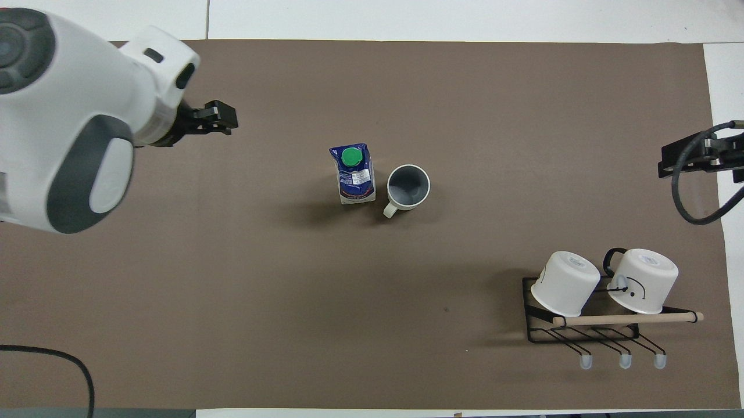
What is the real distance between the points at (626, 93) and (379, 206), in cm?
60.7
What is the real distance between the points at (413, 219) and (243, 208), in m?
0.366
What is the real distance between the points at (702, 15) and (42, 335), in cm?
160.6
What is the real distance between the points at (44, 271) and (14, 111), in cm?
74.0
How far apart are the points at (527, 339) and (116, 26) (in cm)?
114.2
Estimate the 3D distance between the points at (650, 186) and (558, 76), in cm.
30.9
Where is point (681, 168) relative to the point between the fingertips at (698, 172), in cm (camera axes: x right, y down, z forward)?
-5.7, 0.0, -4.6
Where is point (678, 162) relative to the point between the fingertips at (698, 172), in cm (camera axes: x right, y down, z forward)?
-7.5, -0.6, -6.5
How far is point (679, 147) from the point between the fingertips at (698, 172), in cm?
10.1
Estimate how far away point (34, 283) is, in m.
0.844
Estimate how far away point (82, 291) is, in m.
0.840
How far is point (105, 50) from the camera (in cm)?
33.2
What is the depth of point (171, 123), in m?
0.448
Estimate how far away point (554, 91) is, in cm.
88.2
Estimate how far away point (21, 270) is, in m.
0.842
